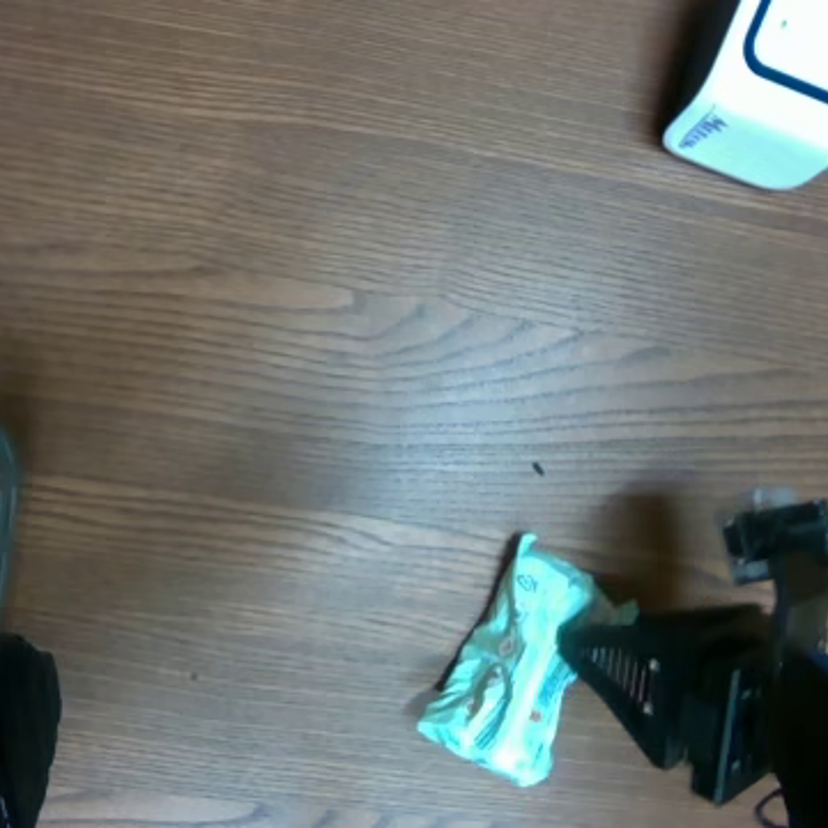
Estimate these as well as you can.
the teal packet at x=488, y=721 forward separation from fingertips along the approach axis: 20.6 cm
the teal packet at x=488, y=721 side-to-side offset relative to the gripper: right 4.3 cm
